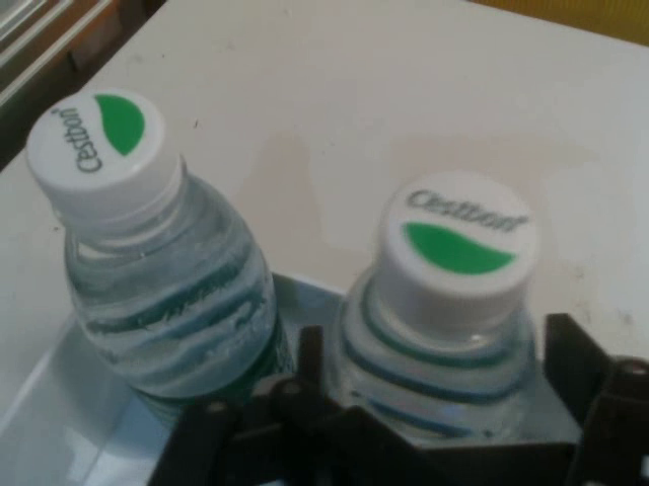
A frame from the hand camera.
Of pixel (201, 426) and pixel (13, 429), pixel (13, 429) is lower.
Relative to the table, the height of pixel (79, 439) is 2.8 cm.
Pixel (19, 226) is 0.0 cm above the table.
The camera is 29.2 cm above the table.
